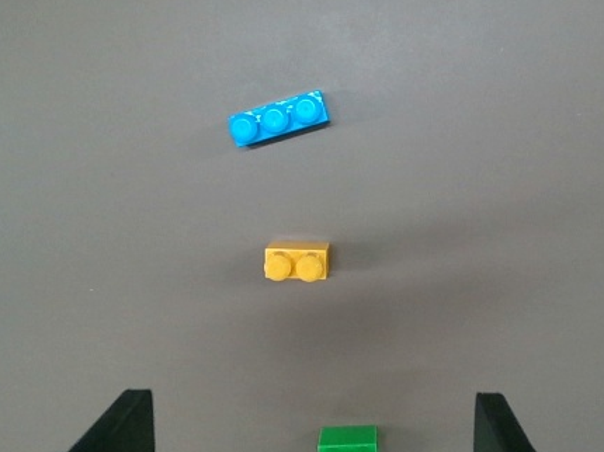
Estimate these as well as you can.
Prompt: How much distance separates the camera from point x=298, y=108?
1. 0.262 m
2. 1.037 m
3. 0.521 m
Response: 3

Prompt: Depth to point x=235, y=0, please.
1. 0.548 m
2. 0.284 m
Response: 1

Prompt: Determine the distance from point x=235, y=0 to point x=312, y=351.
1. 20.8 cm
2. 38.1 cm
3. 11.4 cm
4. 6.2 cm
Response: 2

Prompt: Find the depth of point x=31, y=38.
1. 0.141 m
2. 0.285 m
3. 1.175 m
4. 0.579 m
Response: 4

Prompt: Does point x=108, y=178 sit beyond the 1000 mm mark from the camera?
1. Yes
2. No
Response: 2

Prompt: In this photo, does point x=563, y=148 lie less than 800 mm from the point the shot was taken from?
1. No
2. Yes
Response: 2

